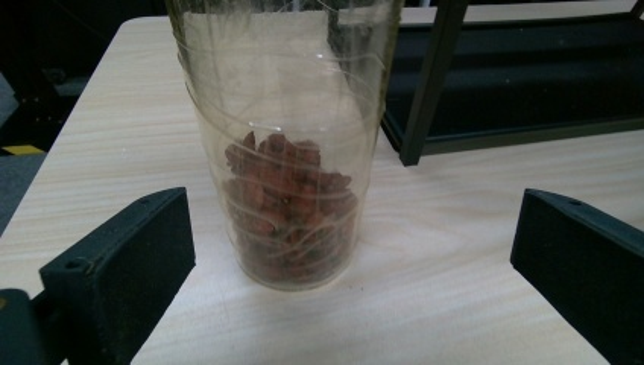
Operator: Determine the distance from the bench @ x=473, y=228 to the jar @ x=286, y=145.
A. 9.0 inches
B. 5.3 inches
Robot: B. 5.3 inches
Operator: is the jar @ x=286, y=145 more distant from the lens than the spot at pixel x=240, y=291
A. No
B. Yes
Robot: A. No
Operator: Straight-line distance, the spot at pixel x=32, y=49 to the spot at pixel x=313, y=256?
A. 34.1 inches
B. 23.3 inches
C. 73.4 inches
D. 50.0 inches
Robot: C. 73.4 inches
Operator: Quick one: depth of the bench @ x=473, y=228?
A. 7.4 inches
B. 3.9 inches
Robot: A. 7.4 inches
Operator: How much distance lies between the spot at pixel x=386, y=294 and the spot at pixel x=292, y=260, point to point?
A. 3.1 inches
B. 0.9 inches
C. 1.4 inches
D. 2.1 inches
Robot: D. 2.1 inches
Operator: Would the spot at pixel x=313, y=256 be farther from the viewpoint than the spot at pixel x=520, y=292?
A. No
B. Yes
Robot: A. No
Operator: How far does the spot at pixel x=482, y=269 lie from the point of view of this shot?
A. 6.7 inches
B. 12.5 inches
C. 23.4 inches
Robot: A. 6.7 inches
